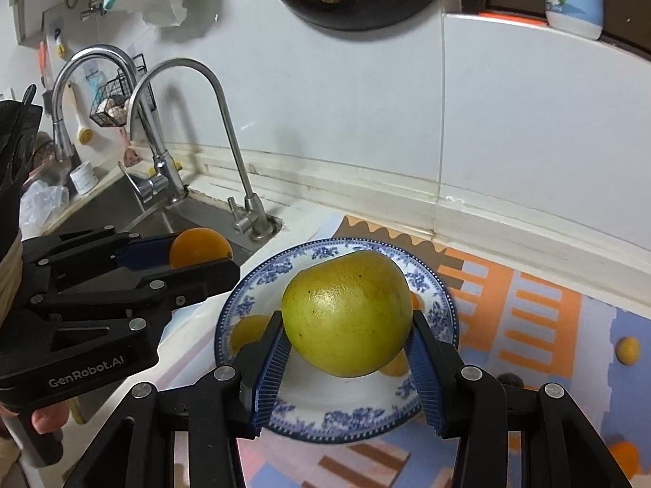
Does a 0.08 m opening suffice to grasp the large green fruit seen at (346, 313) across its width? Return JSON.
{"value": true}

Estimate the distance between the camera and the large green fruit seen at (346, 313). Give it in metres. Return JSON.
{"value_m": 0.09}

Camera-to-patterned mat seen at (548, 320) range? Give it in metres. Return JSON.
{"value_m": 0.23}

